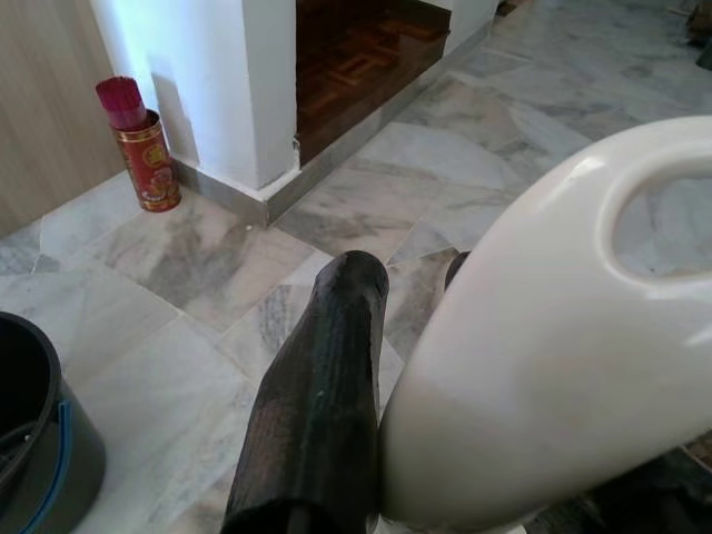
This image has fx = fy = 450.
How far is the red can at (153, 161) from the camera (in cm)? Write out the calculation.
Physical size ≈ 9.4 cm
Edges: (129, 171), (168, 156)
Size in the image = √((168 - 129)² + (171 - 156)²) = 42 px
Distance from the camera = focal length × physical size / size in the image = 450 × 9.4 / 42 = 100.7 cm
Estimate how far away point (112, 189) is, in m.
1.154
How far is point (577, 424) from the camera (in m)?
0.074
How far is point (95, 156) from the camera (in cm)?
111.9
